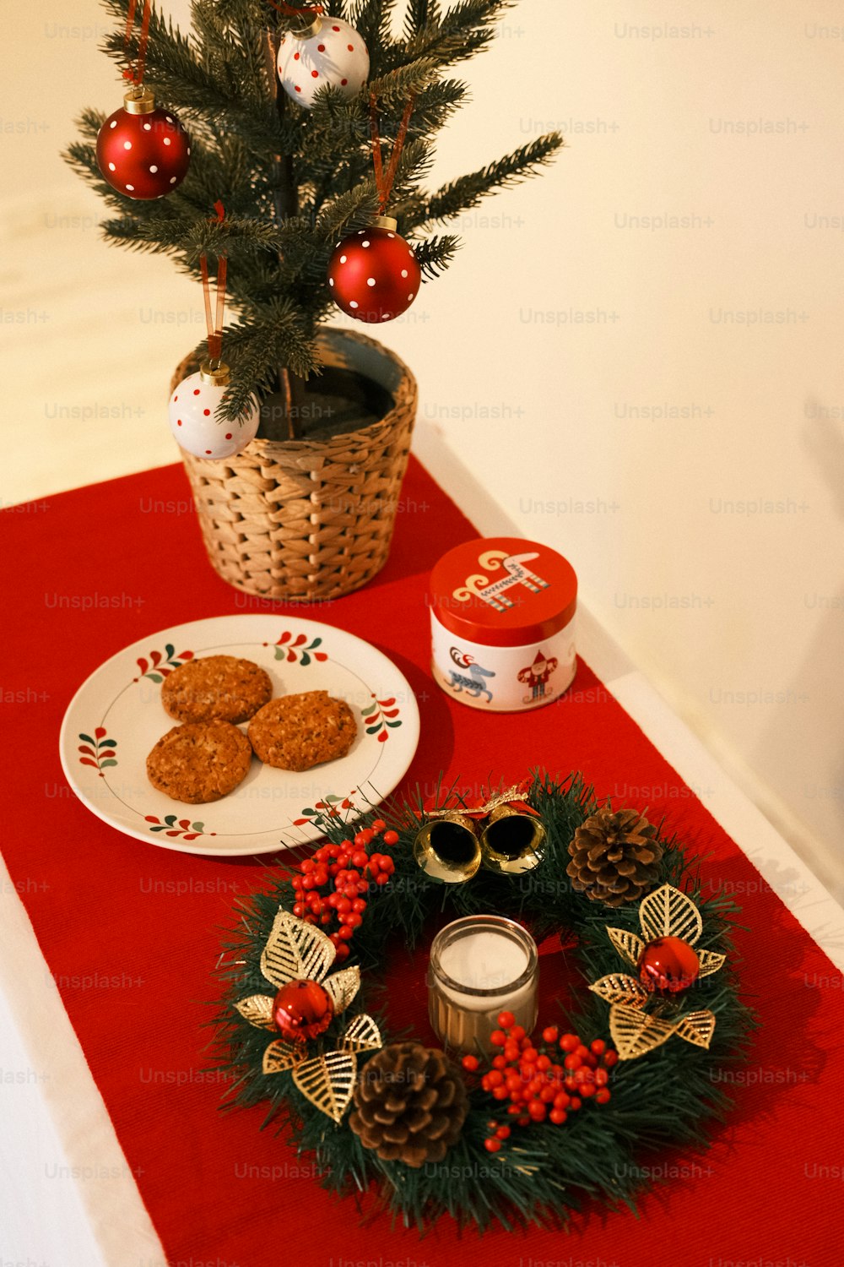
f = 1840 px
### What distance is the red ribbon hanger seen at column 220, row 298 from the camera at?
about 110.6 centimetres

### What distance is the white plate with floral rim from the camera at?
about 108.8 centimetres

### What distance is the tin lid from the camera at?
about 113.2 centimetres

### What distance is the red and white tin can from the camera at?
about 110.9 centimetres

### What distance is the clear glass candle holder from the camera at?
about 93.5 centimetres

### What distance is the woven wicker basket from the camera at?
about 115.4 centimetres

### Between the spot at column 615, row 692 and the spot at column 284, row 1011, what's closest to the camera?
the spot at column 284, row 1011

